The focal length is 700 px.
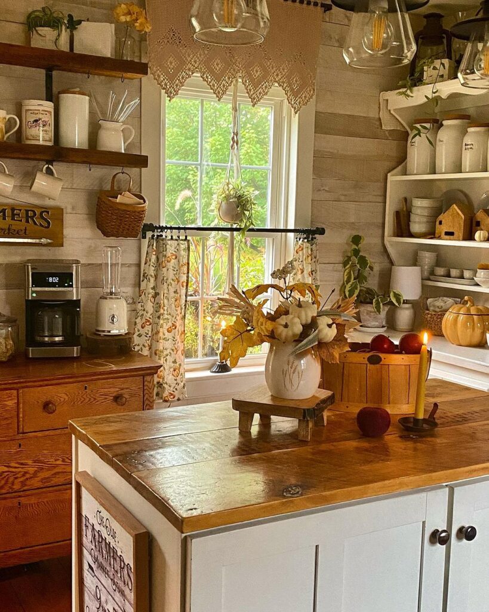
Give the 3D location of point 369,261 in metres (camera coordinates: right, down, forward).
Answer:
(0.74, -0.26, 4.14)

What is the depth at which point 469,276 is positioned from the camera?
3.82 metres

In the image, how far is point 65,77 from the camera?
3197 millimetres

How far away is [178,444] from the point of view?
5.72 feet

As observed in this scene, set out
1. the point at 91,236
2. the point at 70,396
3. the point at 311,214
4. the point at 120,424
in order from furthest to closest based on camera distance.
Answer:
the point at 311,214, the point at 91,236, the point at 70,396, the point at 120,424

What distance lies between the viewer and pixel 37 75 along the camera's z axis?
3139 mm

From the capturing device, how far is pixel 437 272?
4.04 metres

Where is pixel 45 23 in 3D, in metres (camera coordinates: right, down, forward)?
(-0.85, -1.21, 3.02)

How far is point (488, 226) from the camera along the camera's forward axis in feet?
11.8

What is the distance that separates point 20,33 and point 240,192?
4.17ft

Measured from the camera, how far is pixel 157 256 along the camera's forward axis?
3475mm

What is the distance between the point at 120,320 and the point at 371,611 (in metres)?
1.92

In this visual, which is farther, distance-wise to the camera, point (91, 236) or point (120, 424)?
point (91, 236)

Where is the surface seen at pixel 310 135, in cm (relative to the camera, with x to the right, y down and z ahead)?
(36, -93, 386)

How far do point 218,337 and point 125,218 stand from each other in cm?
93

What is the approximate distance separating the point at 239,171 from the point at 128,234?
2.63 feet

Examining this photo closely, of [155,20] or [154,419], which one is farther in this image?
[155,20]

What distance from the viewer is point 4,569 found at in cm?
301

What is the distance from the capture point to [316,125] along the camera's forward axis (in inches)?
153

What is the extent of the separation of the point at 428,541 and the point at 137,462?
696mm

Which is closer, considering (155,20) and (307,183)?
(155,20)

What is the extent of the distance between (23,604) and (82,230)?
1.63 metres

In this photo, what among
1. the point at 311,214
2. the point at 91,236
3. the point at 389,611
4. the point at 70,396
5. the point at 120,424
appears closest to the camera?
the point at 389,611
